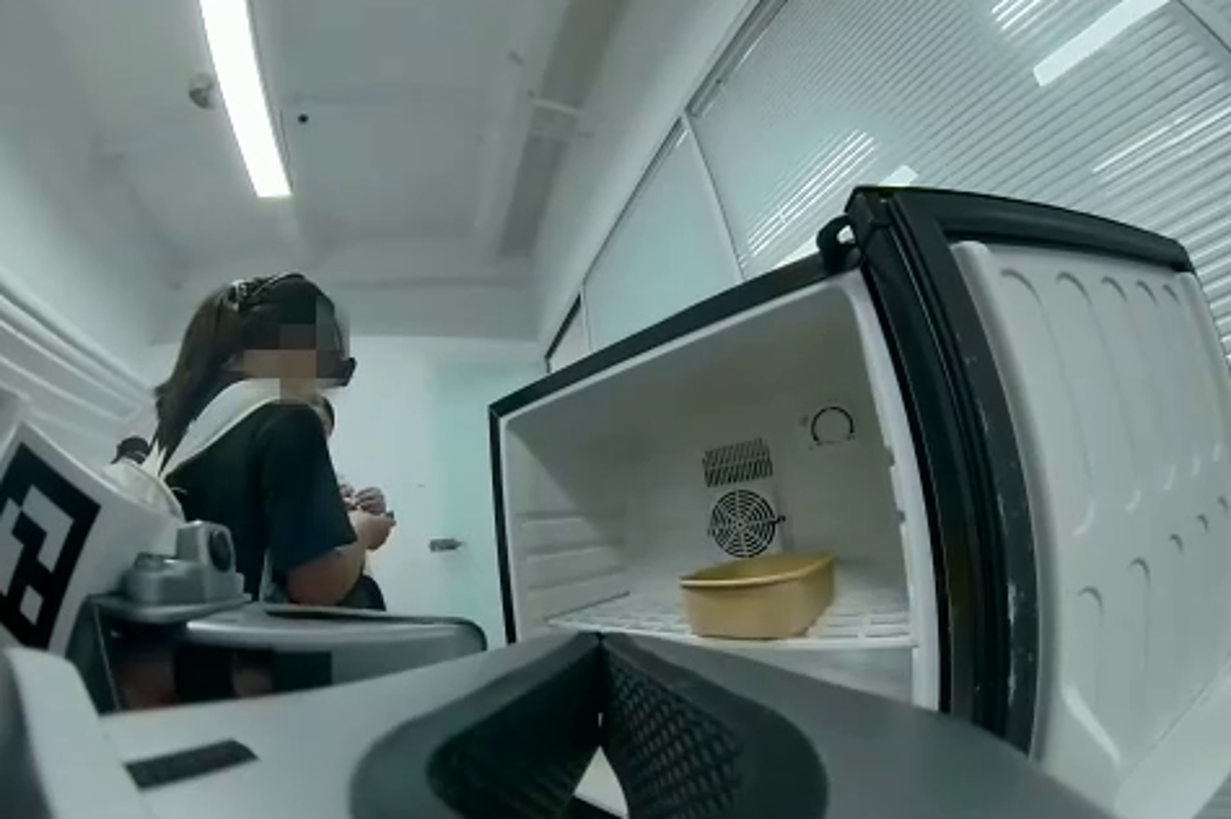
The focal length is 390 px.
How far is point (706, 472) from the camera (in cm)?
49.5
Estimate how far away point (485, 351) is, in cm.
280.8
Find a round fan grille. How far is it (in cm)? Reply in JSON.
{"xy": [745, 524], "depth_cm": 44.2}
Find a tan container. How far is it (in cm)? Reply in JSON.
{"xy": [768, 597], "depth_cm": 26.8}
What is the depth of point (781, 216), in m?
0.84
